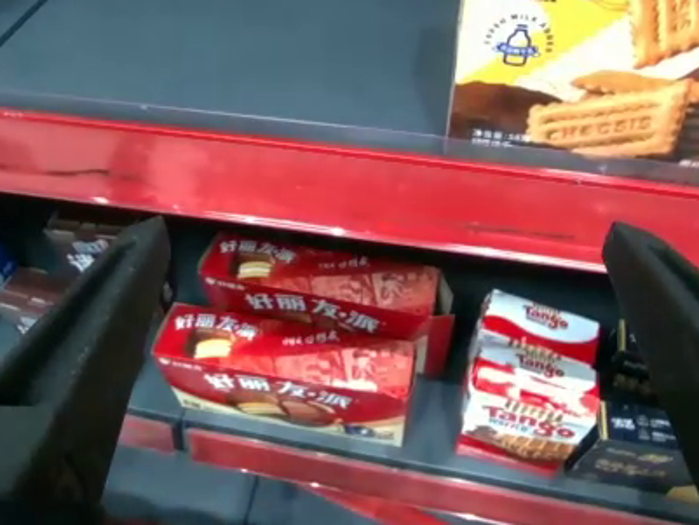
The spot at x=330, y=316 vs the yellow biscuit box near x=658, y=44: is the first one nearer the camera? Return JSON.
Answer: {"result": false}
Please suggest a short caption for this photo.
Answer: Packaged snacks on store shelves
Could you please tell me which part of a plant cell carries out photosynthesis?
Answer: The chloroplast
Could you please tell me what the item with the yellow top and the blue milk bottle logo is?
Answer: It is a box of biscuits.
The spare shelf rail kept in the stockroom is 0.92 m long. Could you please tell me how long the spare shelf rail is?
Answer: The spare shelf rail is 0.92 m long.
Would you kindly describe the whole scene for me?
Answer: The photo shows dark shelves with red edges, stocked with packaged snacks. Red boxes with Chinese writing sit in the middle of the lower shelf, with red and white Tango wafer packs to their right and darker boxes towards both sides. Two dark gripper fingers reach in from the left and right edges.
